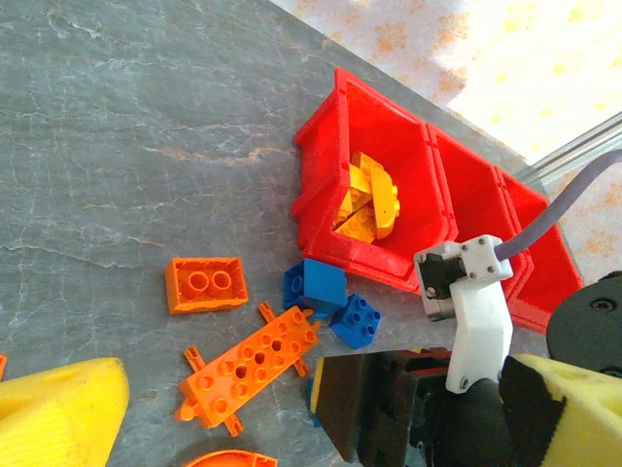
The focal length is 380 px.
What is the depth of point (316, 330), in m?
0.290
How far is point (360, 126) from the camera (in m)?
0.404
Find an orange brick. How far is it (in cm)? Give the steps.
Pixel: (201, 284)
Endpoints: (167, 287), (243, 280)
Apparent size = √((243 − 167)² + (287 − 280)²) = 76 px
Physical size ≈ 5.0 cm
Depth = focal length × physical size / apparent size = 380 × 5.0 / 76 = 25.0 cm
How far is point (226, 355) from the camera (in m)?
0.238
